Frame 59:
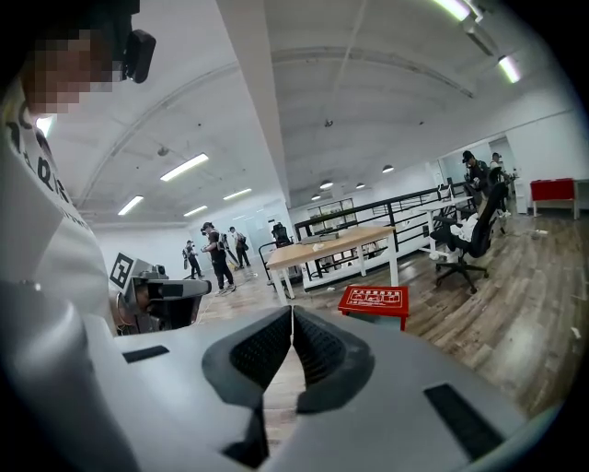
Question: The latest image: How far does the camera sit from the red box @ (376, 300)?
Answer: 0.64 metres.

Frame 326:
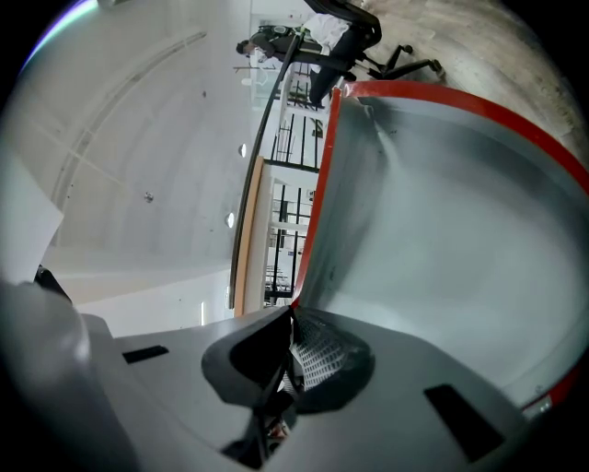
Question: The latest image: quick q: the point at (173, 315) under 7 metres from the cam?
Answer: Yes.

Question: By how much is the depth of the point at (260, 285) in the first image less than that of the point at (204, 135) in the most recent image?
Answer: 0.67 metres.

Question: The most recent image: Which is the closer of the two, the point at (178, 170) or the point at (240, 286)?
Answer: The point at (240, 286).

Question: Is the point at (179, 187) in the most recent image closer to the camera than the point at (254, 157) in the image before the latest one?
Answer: Yes.

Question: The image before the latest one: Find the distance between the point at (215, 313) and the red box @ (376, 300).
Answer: 2.37 metres.

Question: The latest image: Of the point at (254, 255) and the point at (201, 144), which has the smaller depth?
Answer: The point at (254, 255).

